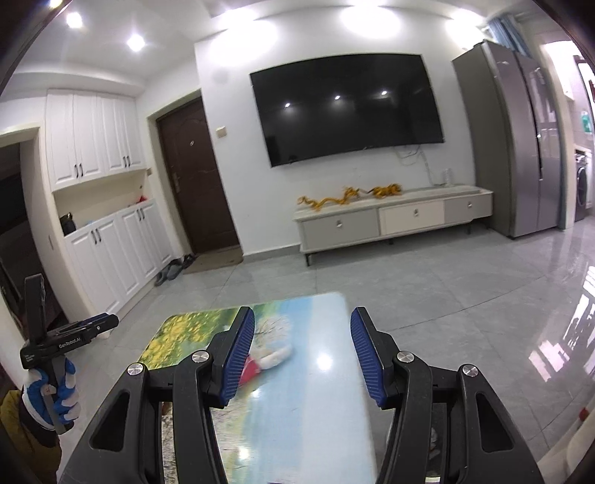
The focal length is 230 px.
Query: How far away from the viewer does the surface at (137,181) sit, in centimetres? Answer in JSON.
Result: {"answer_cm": 230.2}
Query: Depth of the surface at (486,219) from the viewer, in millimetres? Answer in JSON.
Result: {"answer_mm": 1680}
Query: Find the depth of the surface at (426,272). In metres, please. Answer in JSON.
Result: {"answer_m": 1.362}
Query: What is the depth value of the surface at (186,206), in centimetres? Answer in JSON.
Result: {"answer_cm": 269.5}
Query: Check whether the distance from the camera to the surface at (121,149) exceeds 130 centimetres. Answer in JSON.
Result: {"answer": true}
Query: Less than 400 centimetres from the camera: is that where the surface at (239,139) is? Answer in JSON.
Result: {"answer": true}
